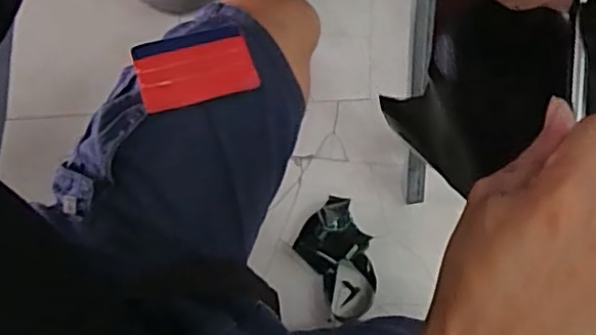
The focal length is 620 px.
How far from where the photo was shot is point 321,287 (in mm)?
830

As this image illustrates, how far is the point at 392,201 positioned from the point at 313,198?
0.11m

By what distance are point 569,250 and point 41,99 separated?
827 mm

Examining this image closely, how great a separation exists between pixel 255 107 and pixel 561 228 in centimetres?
36.6

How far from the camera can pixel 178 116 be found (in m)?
0.54

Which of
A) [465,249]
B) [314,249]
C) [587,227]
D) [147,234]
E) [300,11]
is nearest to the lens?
[587,227]

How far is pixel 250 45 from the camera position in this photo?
0.57 metres

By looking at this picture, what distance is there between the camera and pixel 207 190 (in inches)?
21.83

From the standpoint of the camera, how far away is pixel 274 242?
853 millimetres

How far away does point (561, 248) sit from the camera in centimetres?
22.7

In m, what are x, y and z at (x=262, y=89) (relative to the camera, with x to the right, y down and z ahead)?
(-0.032, -0.070, 0.561)

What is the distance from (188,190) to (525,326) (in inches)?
14.24

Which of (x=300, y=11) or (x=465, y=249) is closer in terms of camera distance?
(x=465, y=249)

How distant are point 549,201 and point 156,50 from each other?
0.42m

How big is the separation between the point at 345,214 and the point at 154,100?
1.228 feet

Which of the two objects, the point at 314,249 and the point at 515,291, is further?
the point at 314,249

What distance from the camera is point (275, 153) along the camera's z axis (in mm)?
585

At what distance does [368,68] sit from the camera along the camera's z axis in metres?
0.91

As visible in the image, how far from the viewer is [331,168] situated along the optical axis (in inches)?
34.45

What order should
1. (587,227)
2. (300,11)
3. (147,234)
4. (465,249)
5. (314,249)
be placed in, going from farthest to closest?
(314,249) > (300,11) > (147,234) > (465,249) > (587,227)

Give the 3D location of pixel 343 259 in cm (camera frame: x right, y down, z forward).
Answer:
(6.1, 12.2, 82.9)

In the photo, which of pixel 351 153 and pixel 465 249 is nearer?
pixel 465 249

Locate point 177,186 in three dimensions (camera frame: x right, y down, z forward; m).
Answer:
(-0.104, 0.017, 0.545)
